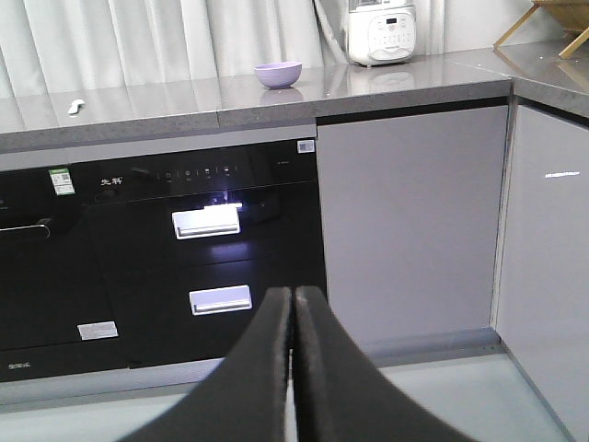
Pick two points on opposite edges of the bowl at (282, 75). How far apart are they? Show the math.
Real size ≈ 11.3 cm
Edges: (257, 75), (299, 75)
Size in pixels = 299 − 257 = 42 px
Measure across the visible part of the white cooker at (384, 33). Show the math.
Real size ≈ 23.6 cm
Edges: (345, 33), (416, 33)
Size in pixels = 416 − 345 = 71 px
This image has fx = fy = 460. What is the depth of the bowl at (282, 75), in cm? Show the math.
Distance from the camera = focal length × real size / size in pixels = 460 × 11.3 / 42 = 123.8 cm
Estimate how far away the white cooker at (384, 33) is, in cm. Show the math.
Distance from the camera = focal length × real size / size in pixels = 460 × 23.6 / 71 = 152.9 cm
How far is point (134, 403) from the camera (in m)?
1.36
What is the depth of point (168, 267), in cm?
124.2
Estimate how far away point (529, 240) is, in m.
1.07
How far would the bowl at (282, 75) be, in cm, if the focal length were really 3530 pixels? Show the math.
Distance from the camera = focal length × real size / size in pixels = 3530 × 11.3 / 42 = 949.7 cm
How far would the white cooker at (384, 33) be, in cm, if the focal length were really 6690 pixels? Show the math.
Distance from the camera = focal length × real size / size in pixels = 6690 × 23.6 / 71 = 2223.7 cm
